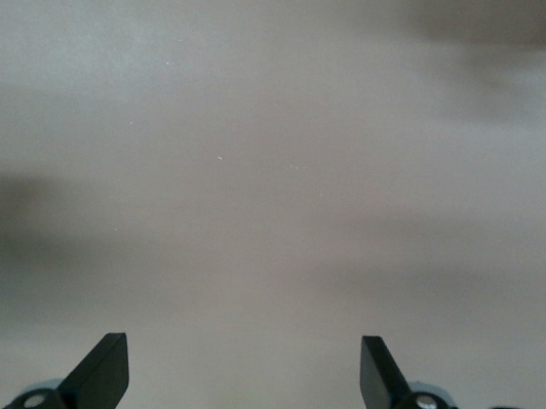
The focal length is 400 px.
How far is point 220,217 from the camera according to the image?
1.909ft

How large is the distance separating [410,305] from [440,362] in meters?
0.116

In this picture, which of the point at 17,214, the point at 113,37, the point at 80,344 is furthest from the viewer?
the point at 80,344

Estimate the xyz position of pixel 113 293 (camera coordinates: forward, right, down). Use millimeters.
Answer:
(610, -245, 137)

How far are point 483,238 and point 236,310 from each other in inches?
15.31

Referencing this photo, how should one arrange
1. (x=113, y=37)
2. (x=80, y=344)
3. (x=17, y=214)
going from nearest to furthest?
(x=113, y=37)
(x=17, y=214)
(x=80, y=344)

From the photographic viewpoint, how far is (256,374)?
64.2cm

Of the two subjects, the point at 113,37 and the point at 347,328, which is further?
the point at 347,328

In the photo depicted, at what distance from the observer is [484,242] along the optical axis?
1.935 ft

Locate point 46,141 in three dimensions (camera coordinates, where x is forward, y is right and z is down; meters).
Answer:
(0.557, -0.319, -0.088)

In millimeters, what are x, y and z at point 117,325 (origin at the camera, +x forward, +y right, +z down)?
(622, -244, 190)

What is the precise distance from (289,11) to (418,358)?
0.556 metres

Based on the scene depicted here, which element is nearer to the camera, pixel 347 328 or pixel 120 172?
pixel 120 172

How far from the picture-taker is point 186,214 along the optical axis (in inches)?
22.87

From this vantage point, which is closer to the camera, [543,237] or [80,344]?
[543,237]

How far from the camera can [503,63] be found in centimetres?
53.1

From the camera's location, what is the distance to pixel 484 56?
0.530 metres

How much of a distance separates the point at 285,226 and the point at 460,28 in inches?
14.10

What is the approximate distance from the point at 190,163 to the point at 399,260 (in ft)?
1.119

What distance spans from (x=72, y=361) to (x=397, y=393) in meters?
0.664

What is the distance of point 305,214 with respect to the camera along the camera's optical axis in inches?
22.86

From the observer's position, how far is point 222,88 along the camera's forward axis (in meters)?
0.540

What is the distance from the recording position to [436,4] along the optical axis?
0.515 meters
